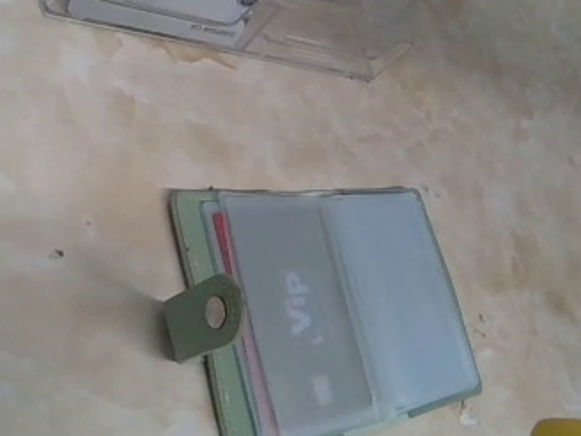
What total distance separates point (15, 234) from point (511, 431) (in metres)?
0.27

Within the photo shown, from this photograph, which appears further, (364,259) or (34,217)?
(364,259)

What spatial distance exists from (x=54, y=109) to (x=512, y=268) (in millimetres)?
288

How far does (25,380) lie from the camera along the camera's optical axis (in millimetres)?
200

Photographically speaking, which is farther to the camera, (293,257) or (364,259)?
(364,259)

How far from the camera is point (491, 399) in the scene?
1.198ft

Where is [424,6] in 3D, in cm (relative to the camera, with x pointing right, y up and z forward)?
(8.5, 13.7, 46.6)

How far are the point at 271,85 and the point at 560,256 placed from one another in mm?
242

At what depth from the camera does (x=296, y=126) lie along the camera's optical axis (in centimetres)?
33.2

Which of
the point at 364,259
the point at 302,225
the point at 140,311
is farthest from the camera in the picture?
the point at 364,259

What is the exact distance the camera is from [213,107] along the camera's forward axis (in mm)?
297

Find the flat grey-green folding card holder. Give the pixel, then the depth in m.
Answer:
(326,312), 0.292 m

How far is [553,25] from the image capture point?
2.012 ft

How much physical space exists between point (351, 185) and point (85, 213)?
15.0 cm

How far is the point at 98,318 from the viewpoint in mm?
225

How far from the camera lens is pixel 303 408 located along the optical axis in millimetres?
266

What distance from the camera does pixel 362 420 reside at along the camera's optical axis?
0.29m

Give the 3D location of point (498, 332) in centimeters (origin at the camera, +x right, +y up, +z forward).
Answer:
(10.7, -6.0, 39.1)
